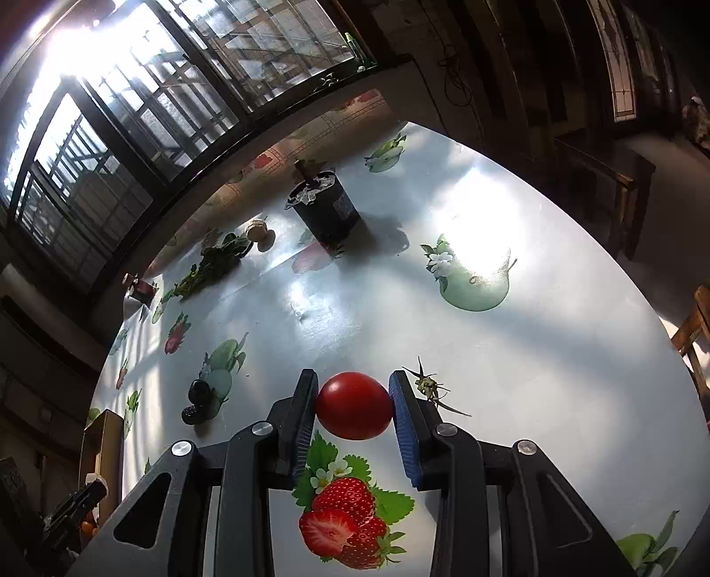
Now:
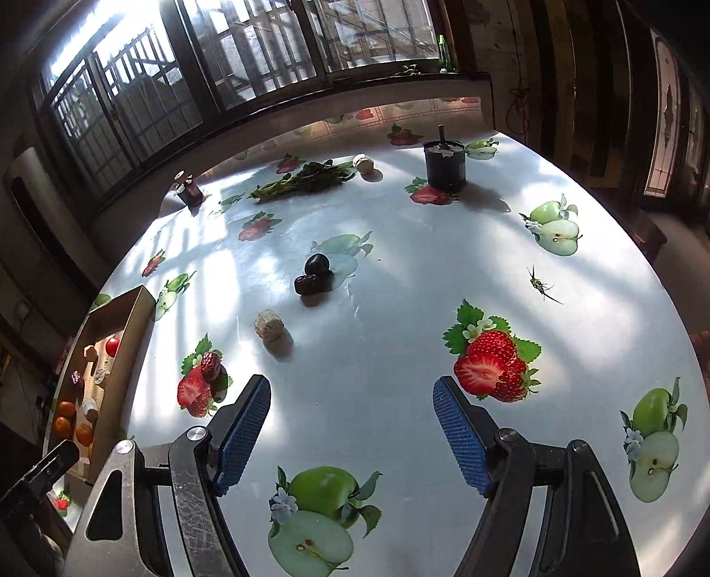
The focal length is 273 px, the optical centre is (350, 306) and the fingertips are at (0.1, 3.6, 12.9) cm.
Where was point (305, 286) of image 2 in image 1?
[190, 418]
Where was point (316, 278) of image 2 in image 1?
[197, 408]
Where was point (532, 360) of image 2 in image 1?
[397, 520]
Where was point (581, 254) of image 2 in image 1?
[516, 299]
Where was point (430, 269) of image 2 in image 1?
[290, 384]
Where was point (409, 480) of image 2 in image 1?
out of view
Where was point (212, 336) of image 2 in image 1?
[151, 462]
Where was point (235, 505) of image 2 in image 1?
out of view
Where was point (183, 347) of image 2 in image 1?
[138, 472]
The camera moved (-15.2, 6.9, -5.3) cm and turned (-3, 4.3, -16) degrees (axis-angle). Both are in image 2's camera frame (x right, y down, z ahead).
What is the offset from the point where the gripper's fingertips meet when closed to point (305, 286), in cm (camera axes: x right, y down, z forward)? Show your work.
Same point in image 1: (190, 418)
Lens distortion: too large to triangulate
Estimated depth ≈ 26.1 cm
Right of the camera = (x − centre x) × depth ÷ focal length = (305 − 350) × 26.1 ÷ 273 = -4.3 cm
Down from the camera = (y − centre y) × depth ÷ focal length = (286 − 306) × 26.1 ÷ 273 = -1.9 cm
From the fingertips = (right, down, depth) − fingertips = (-4.3, -1.9, 26.1) − (0.1, 3.6, 12.9) = (-4.4, -5.5, 13.2) cm
Between the fingers? no
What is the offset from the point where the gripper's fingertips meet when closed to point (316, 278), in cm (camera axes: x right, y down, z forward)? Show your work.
Same point in image 1: (197, 408)
Lens distortion: too large to triangulate
Estimated depth ≈ 26.2 cm
Right of the camera = (x − centre x) × depth ÷ focal length = (316 − 350) × 26.2 ÷ 273 = -3.3 cm
Down from the camera = (y − centre y) × depth ÷ focal length = (278 − 306) × 26.2 ÷ 273 = -2.7 cm
From the fingertips = (right, down, depth) − fingertips = (-3.3, -2.7, 26.2) − (0.1, 3.6, 12.9) = (-3.4, -6.3, 13.3) cm
Between the fingers? no
